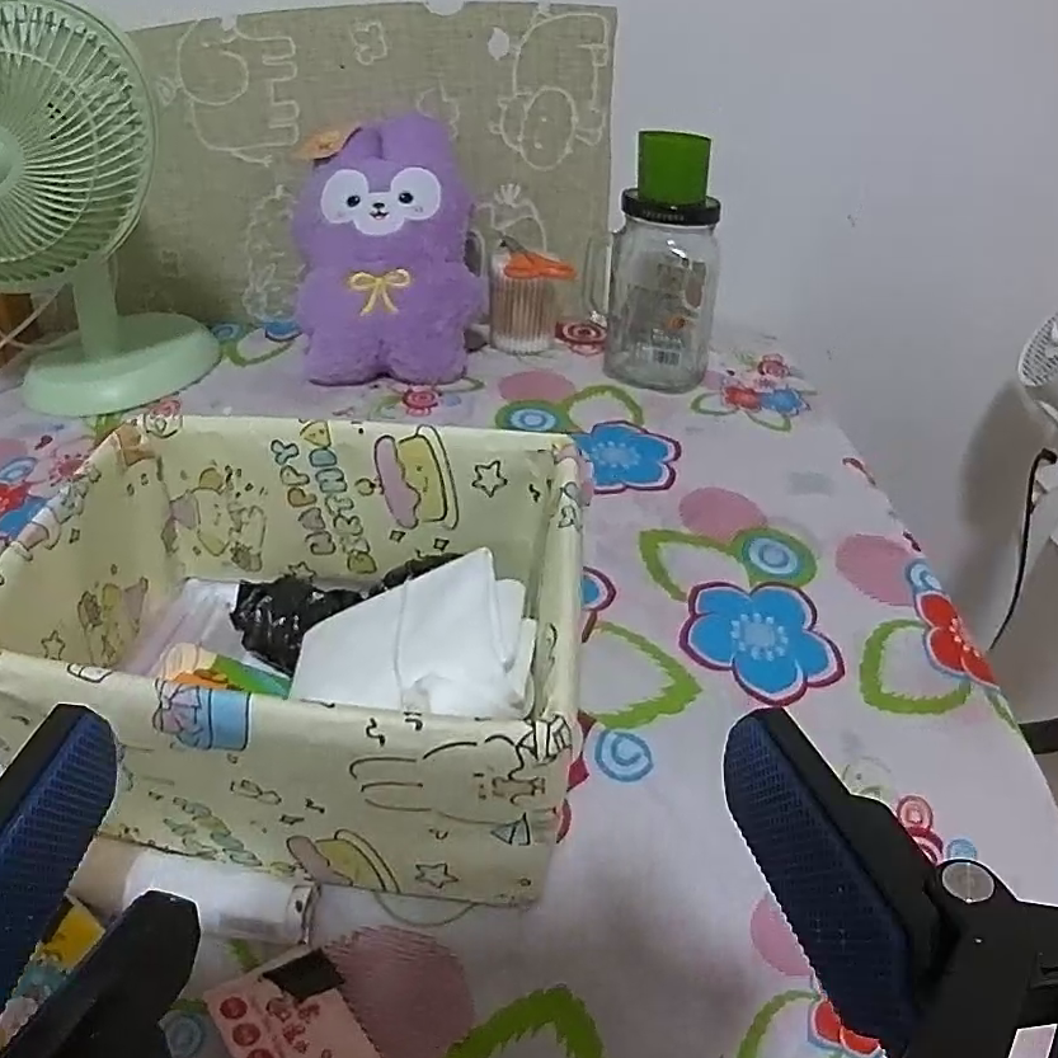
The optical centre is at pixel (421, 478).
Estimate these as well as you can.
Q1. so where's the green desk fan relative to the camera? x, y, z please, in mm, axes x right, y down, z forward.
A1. [-251, -222, 401]

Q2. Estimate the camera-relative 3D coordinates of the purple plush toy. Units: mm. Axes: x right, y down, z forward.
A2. [-18, -144, 541]

